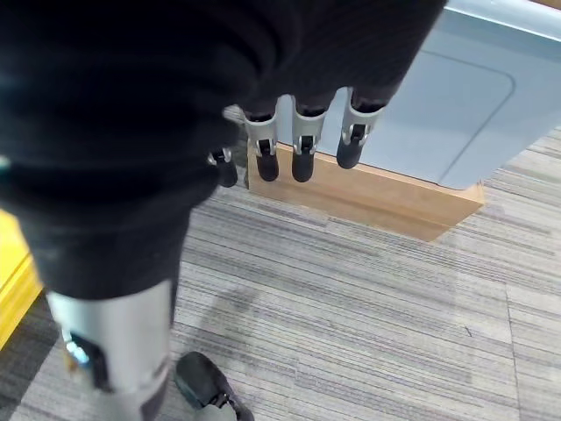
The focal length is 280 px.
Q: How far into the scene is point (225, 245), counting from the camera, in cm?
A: 64.4
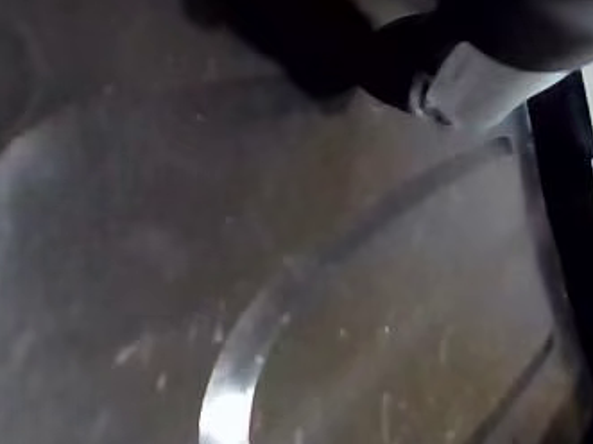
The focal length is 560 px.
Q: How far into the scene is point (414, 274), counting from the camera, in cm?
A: 14.2
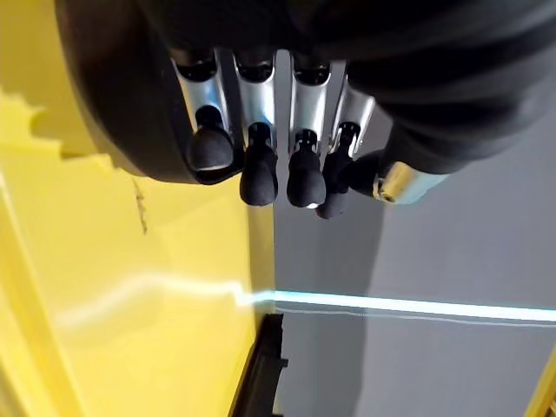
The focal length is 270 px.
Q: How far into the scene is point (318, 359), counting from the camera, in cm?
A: 86.9
